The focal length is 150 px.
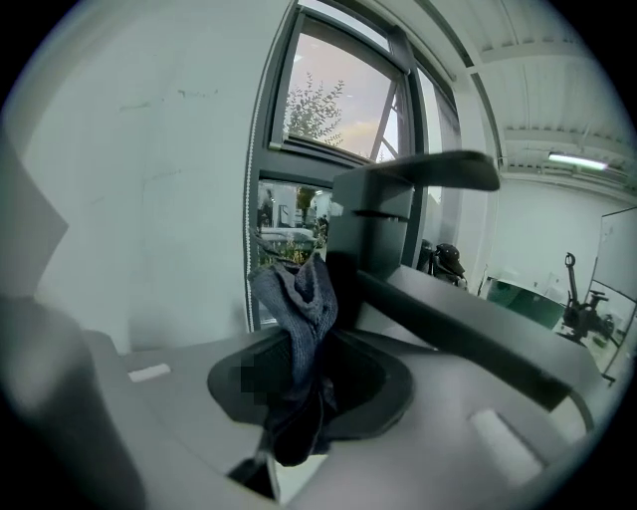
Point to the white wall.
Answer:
[150, 180]

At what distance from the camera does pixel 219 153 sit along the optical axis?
0.110 m

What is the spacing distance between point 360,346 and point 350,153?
568mm

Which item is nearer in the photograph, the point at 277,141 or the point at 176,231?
the point at 176,231

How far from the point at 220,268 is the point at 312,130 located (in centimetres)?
54.5

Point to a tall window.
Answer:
(338, 95)

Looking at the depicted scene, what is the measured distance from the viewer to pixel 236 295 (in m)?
0.147

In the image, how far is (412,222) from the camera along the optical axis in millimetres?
707

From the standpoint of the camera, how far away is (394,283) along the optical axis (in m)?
0.087

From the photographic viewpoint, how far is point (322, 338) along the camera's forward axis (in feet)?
0.290

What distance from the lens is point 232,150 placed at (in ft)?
0.375

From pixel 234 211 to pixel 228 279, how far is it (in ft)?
0.223

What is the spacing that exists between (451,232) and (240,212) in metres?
1.746

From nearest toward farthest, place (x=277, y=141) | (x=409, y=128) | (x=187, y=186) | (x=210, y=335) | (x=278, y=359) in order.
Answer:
(x=278, y=359) → (x=187, y=186) → (x=210, y=335) → (x=277, y=141) → (x=409, y=128)

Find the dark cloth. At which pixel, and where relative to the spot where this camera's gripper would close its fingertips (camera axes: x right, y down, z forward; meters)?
[298,295], offset (-0.004, -0.026, -0.017)

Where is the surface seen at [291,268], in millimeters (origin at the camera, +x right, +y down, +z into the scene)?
(-17, 11, 101)

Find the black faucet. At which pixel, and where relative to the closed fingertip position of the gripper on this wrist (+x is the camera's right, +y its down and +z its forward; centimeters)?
(382, 213), offset (5.1, -7.8, -1.4)

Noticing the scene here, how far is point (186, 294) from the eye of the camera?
0.121 metres

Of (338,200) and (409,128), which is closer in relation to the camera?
(338,200)

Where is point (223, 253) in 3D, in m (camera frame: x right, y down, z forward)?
(-0.089, 0.002, 0.133)

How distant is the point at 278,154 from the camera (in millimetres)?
367
